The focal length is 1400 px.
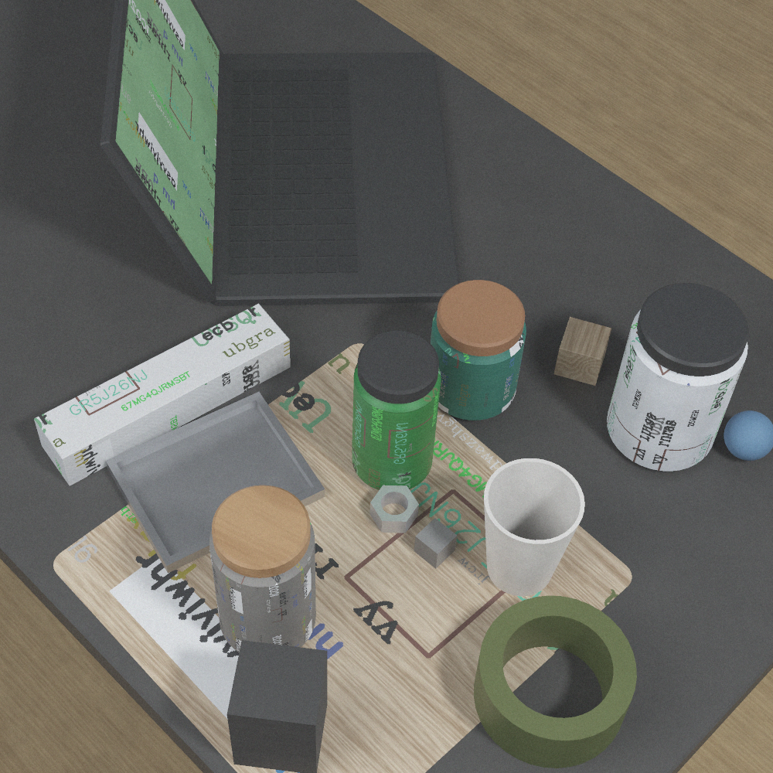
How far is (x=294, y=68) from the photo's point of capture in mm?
1372

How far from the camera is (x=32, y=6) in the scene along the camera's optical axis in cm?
143.3

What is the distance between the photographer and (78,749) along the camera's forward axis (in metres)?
1.85

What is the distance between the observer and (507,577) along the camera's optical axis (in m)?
1.02

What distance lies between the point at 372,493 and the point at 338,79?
18.41 inches

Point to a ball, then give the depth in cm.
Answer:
(749, 435), 109.7 cm

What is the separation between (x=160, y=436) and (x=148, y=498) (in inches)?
2.10

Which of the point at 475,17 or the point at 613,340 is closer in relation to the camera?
the point at 613,340

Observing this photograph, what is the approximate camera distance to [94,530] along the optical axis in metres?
1.07

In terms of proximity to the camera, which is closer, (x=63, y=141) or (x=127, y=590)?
(x=127, y=590)

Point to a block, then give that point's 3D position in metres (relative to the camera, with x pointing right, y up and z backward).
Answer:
(278, 706), at (-0.069, -0.205, -0.898)

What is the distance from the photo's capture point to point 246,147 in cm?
130.3

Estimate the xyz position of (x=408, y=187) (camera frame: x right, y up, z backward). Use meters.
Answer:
(0.020, 0.181, -1.280)

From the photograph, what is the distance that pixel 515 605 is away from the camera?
3.237ft

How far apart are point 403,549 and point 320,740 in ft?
0.56

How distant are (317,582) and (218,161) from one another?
1.440 feet

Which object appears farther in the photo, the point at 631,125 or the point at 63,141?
the point at 631,125

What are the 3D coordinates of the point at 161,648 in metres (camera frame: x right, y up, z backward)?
(-0.162, -0.188, -1.011)

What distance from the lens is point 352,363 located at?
117.1 centimetres
